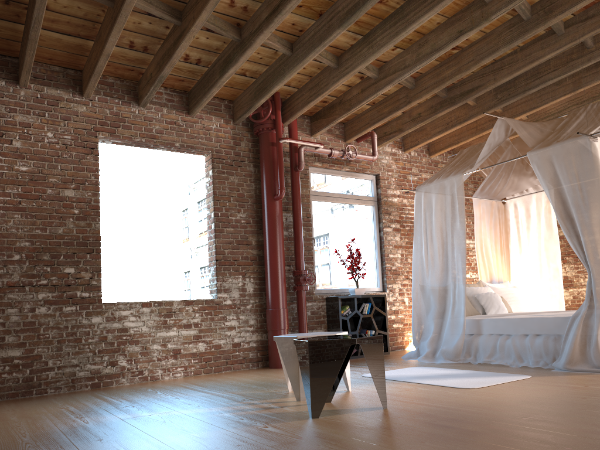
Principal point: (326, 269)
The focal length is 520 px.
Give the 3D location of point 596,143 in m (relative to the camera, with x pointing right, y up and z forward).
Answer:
(2.42, 1.13, 4.63)

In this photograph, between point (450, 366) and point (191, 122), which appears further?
point (191, 122)

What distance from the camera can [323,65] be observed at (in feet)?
19.3

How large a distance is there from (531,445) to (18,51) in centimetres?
564

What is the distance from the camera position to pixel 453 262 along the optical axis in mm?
5916

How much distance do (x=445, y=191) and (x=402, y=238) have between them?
80.9 inches

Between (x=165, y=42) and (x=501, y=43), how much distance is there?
11.2ft

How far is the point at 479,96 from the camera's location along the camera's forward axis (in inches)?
276

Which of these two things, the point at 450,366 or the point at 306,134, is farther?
the point at 306,134

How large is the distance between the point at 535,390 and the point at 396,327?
4028 millimetres

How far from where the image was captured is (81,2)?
175 inches

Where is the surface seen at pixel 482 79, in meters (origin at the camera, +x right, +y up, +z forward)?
(1.89, 2.30, 6.25)

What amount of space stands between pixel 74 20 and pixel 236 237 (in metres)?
2.80

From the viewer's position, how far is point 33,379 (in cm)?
502

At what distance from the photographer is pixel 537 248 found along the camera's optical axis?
699 centimetres

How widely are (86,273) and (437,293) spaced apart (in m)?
3.87

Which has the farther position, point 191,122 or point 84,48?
point 191,122

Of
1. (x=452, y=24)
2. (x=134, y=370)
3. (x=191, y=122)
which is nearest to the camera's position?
(x=452, y=24)

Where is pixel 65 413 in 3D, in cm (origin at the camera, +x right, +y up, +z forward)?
(-197, -110, 394)

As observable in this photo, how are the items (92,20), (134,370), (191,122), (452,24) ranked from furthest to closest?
(191,122) → (134,370) → (452,24) → (92,20)

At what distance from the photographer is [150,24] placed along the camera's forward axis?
4836 mm

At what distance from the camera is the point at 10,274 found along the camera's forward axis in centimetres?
500

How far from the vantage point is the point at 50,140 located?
531 cm
